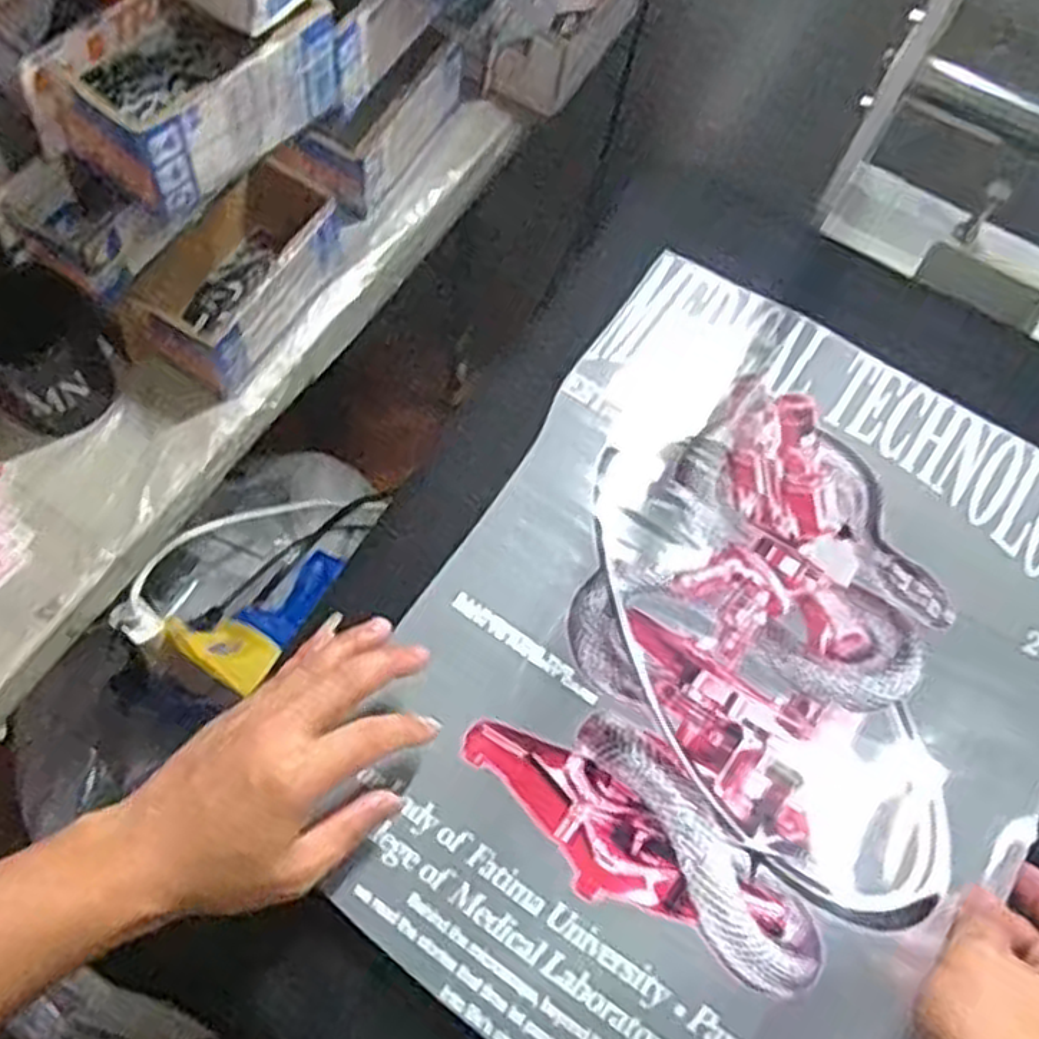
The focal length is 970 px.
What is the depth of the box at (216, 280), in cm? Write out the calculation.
Edge pixels: (313, 187), (163, 362)
Physical size ≈ 17.4 cm
Size in pixels = √((313 − 163)² + (362 − 187)²) = 230 px
Distance = focal length × physical size ÷ size in pixels = 970 × 17.4 ÷ 230 = 73.4 cm
